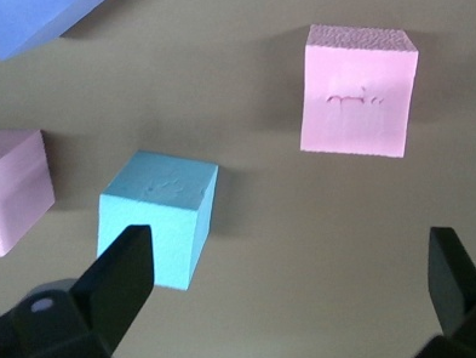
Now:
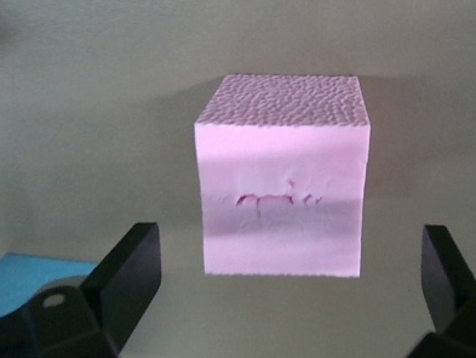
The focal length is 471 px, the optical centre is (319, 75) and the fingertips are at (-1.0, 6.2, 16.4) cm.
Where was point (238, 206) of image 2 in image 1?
[327, 103]
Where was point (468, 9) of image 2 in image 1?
out of view
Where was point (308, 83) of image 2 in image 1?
[370, 31]
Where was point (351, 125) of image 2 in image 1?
[406, 51]
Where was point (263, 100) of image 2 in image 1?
[343, 37]
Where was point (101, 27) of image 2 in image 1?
out of view
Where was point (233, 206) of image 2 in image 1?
[324, 103]
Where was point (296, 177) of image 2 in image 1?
[367, 85]
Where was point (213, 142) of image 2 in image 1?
[317, 58]
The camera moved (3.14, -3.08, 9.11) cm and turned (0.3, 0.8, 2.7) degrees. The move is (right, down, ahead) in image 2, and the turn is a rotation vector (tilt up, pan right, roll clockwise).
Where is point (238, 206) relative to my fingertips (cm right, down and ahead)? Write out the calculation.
Match in image 1: (327, 103)
Lens distortion: small
Corrected for the turn = (327, 103) rotated by (-0.3, -0.8, -2.7) degrees = (322, 105)
Shift in y = 105 - 206 = -101 px
Pixels from centre = 105 - 75 = 30 px
Depth = (focal length * move down - pixels from centre * move ahead) / shift = (471 * (-3.08) - 30 * 9.11) / (-101) = (-1450.68 - 273.3) / (-101) = -1723.98 / (-101) = 17.1 cm
Right of the camera = (x - centre x) * depth / focal length = (238 - 319) * 17.1 / 471 = -2.9 cm
Down from the camera = (y - centre y) * depth / focal length = (206 - 75) * 17.1 / 471 = 4.8 cm
From the fingertips = (right, down, depth) - fingertips = (-2.9, 4.8, 17.1) - (-1.0, 6.2, 16.4) = (-1.9, -1.4, 0.7) cm
Is that point where the fingertips would close? maybe
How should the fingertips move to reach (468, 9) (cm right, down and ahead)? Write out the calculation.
Match in image 1: out of view, so can't triangulate
Depth ≈ 21.2 cm
Right of the camera = (x - centre x) * depth / focal length = (468 - 319) * 21.2 / 471 = 6.7 cm
Down from the camera = (y - centre y) * depth / focal length = (9 - 75) * 21.2 / 471 = -3.0 cm
From the fingertips = (right, down, depth) - fingertips = (6.7, -3.0, 21.2) - (-1.0, 6.2, 16.4) = (7.7, -9.2, 4.8) cm
Is that point where the fingertips would close? no
